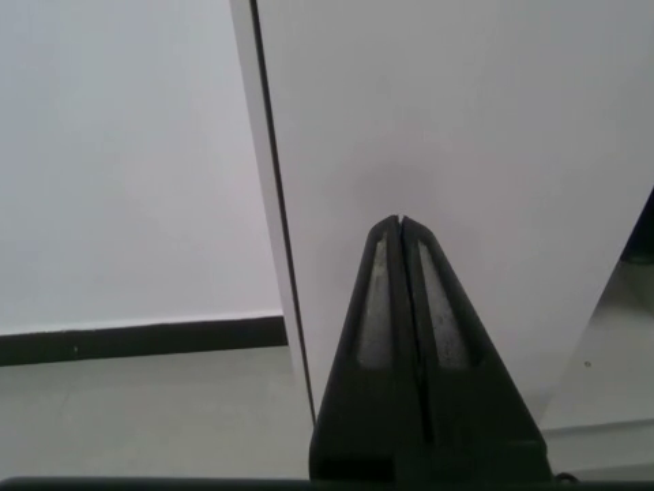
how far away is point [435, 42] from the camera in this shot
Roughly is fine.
8 inches or so.

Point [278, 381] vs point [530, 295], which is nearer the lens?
Point [530, 295], I think.

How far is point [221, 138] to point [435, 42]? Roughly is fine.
~15 inches

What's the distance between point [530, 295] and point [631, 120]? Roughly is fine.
I get 6 inches.

